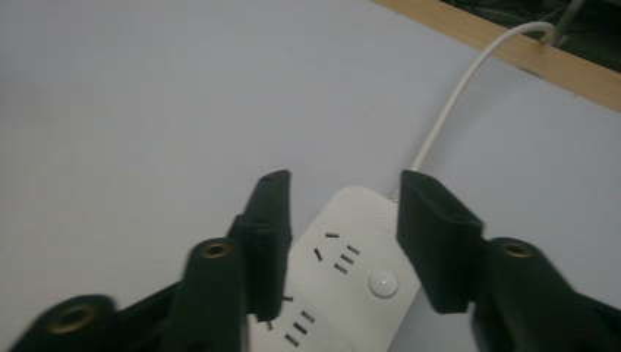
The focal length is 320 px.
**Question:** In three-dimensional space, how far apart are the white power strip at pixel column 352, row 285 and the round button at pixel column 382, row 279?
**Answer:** 1.6 cm

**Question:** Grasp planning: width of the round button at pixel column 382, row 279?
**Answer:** 1.4 cm

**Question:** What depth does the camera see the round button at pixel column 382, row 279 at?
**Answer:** 16.2 cm

